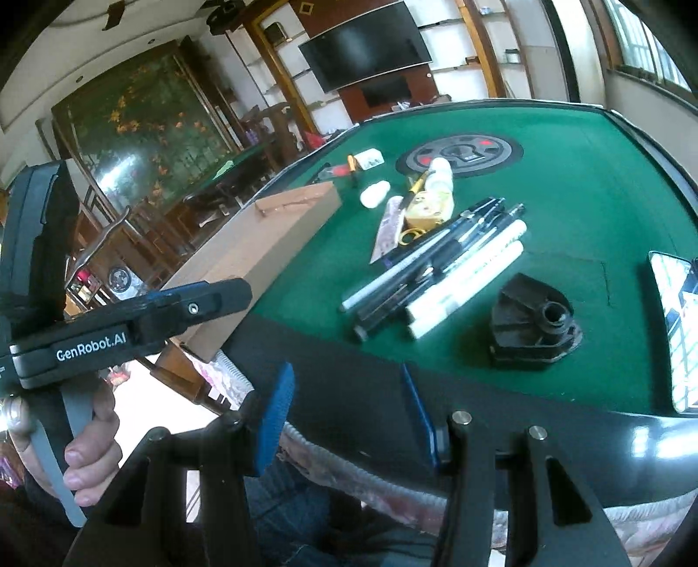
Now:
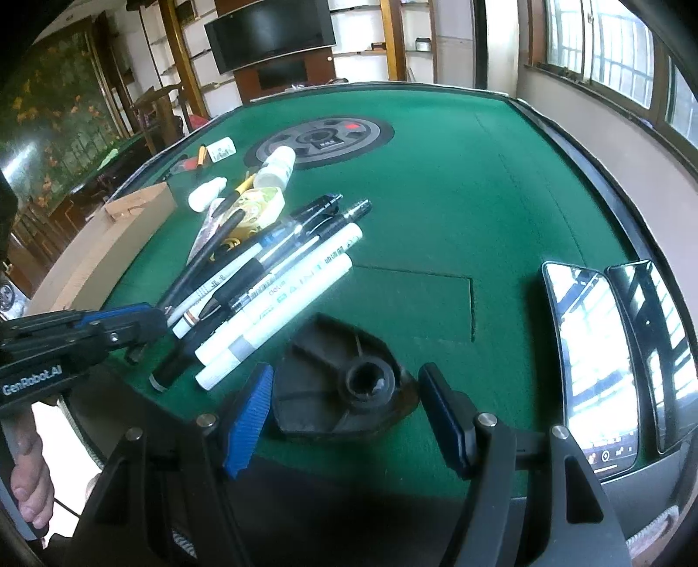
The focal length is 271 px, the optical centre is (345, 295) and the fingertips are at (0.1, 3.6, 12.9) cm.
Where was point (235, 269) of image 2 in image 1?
[437, 246]
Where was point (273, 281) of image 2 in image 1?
[470, 257]
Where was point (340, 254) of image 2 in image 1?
[513, 241]
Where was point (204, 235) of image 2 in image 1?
[391, 224]
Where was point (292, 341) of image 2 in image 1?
[501, 292]
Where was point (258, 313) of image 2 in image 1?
[462, 280]
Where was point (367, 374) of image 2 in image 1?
[553, 312]
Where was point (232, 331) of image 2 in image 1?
[442, 291]
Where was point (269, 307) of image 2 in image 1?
[469, 276]
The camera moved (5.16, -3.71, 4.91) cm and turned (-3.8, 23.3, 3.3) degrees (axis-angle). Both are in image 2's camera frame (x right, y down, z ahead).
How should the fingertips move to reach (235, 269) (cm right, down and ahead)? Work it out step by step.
Same point in image 1: (437, 246)
Lens distortion: too large to triangulate
Estimated depth ≈ 15.5 cm
Right of the camera ≈ -6.7 cm
Down from the camera ≈ -1.6 cm
From the fingertips = (right, down, depth) - fingertips = (-6.7, -1.6, 15.5) - (0.1, 3.6, 12.9) = (-6.8, -5.2, 2.6) cm
Is that point where the fingertips would close? no
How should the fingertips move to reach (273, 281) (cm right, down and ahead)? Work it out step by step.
Same point in image 1: (470, 257)
Lens distortion: too large to triangulate
Estimated depth ≈ 15.5 cm
Right of the camera ≈ -4.3 cm
Down from the camera ≈ -0.8 cm
From the fingertips = (right, down, depth) - fingertips = (-4.3, -0.8, 15.5) - (0.1, 3.6, 12.9) = (-4.4, -4.4, 2.6) cm
Is that point where the fingertips would close? no
